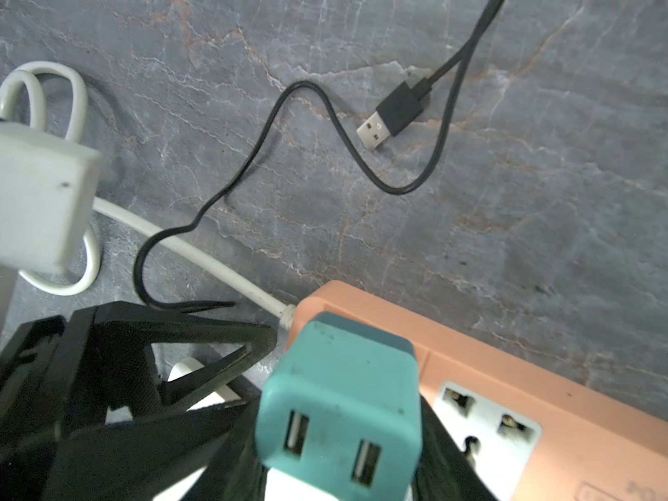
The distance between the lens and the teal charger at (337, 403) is 6.7 cm.
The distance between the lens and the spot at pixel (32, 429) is 7.9 cm.
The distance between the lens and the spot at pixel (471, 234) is 12.2 cm.
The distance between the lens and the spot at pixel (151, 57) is 17.6 cm.
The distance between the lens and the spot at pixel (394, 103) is 12.0 cm.
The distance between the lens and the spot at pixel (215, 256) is 17.2 cm.
